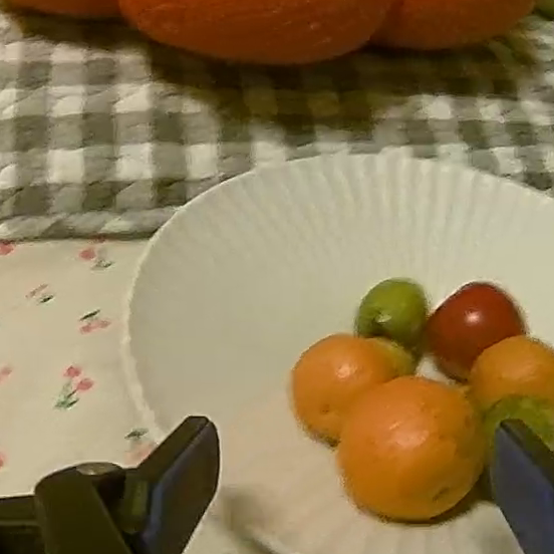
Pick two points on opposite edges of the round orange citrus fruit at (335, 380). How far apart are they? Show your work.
True size ≈ 3.4 cm
Endpoints: (298, 417), (377, 340)
Size in the image = √((377 − 298)² + (417 − 340)²) = 110 px
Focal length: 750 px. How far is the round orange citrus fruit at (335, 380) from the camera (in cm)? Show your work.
Distance from the camera = focal length × true size / size in the image = 750 × 3.4 / 110 = 23.2 cm
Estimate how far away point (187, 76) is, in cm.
34.1
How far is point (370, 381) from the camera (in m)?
0.22
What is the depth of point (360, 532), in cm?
19.4
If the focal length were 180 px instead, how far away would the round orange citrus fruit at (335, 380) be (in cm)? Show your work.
Distance from the camera = focal length × true size / size in the image = 180 × 3.4 / 110 = 5.6 cm
